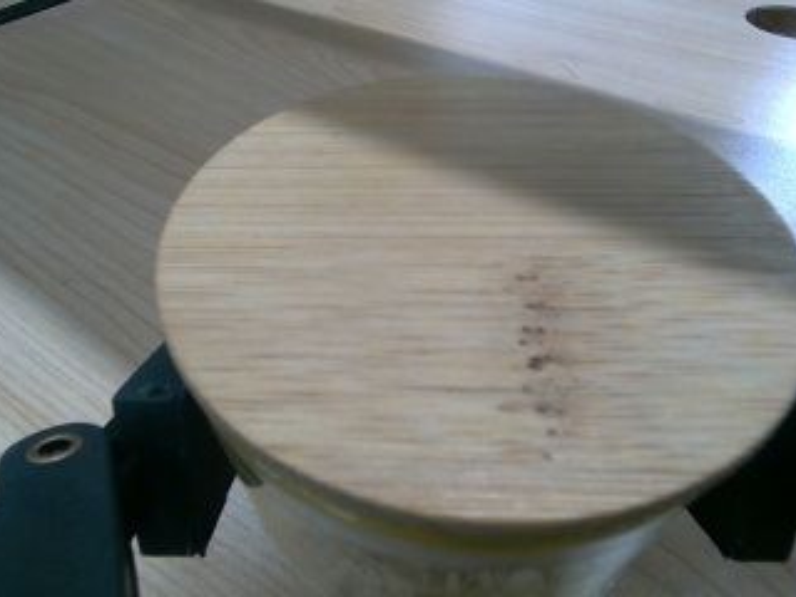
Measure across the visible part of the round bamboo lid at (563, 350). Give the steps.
Physical size ≈ 5.1 cm
Edges: (159, 248), (788, 407)
Size in the image = √((788 − 159)² + (407 − 248)²) = 649 px
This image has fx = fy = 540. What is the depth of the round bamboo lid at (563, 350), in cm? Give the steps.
Distance = focal length × physical size / size in the image = 540 × 5.1 / 649 = 4.2 cm
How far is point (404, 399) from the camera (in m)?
0.038
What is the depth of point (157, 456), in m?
0.068
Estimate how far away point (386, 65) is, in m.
0.268
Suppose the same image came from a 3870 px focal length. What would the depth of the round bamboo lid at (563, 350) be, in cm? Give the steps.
Distance = focal length × physical size / size in the image = 3870 × 5.1 / 649 = 30.4 cm
